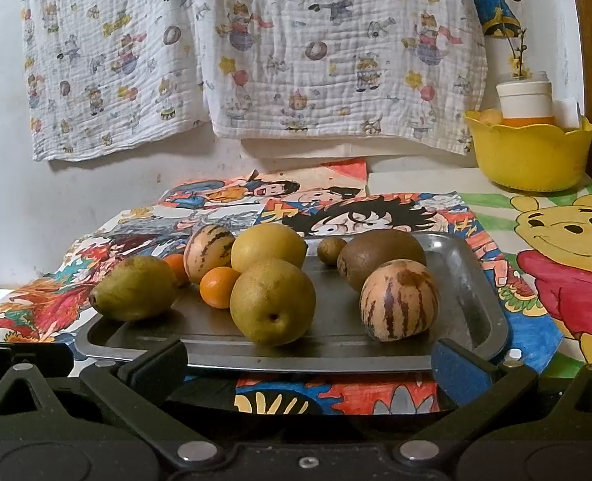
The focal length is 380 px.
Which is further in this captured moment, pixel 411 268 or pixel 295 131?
pixel 295 131

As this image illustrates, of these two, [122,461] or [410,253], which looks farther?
[410,253]

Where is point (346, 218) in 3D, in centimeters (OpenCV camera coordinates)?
(6.0, -2.6, 44.6)

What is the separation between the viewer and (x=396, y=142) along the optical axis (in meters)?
0.608

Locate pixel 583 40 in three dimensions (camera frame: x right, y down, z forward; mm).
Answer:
(443, -317, 400)

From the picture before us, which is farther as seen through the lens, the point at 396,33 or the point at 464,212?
the point at 396,33

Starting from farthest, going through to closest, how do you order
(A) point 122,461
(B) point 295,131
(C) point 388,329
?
1. (B) point 295,131
2. (C) point 388,329
3. (A) point 122,461

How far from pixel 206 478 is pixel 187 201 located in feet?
1.963

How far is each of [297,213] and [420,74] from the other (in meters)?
0.301

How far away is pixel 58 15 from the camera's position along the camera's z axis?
612mm

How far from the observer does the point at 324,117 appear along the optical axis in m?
0.602

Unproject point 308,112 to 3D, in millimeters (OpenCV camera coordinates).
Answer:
(20, -211, 603)

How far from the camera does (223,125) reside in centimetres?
59.5

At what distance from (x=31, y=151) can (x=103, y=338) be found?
0.802 meters

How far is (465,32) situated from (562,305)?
0.460 metres

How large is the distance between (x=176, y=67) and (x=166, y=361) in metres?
0.631

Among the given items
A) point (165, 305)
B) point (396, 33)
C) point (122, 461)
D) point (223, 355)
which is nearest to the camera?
point (122, 461)

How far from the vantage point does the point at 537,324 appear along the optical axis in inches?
7.24

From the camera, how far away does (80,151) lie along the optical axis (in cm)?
73.9

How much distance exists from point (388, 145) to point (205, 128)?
33.5 cm

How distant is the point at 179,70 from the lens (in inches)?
24.06

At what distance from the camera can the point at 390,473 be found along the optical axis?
4.8cm

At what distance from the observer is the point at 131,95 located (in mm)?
668
